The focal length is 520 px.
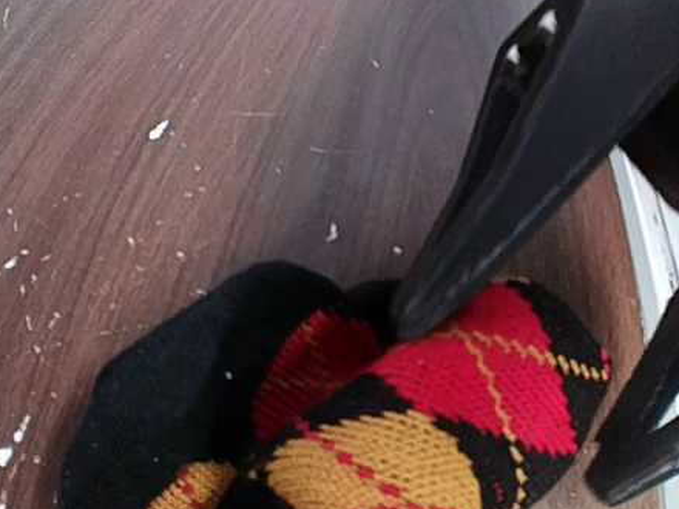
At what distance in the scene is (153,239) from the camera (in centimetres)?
12.2

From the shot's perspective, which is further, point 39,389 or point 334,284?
point 334,284

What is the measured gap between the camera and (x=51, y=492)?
8.7 cm

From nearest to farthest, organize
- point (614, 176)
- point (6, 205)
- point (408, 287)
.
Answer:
point (408, 287), point (6, 205), point (614, 176)

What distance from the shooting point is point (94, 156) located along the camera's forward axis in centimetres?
12.8

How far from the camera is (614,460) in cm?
9.0

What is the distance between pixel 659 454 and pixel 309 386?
7.1cm

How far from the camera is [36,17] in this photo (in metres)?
0.15

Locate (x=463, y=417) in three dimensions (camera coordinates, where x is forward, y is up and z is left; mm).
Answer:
(78, -26, -20)

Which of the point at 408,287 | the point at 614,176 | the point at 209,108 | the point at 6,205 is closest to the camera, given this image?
the point at 408,287

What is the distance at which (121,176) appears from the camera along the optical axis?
127mm

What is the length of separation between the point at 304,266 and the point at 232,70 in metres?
0.07

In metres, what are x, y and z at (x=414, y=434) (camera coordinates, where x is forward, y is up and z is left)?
(0.074, -0.027, -0.011)

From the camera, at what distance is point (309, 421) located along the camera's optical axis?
0.08 metres

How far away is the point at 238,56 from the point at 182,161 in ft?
0.16

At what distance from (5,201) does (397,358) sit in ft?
0.34

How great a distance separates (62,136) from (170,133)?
0.03 metres

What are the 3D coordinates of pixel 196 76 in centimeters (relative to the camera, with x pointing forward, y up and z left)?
(15.2, 5.5, 4.5)

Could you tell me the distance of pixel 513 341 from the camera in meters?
0.09

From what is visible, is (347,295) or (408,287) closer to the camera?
(408,287)

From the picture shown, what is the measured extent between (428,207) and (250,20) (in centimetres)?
9.4

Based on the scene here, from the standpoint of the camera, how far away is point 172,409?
9.5 centimetres

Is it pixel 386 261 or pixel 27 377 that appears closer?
pixel 27 377
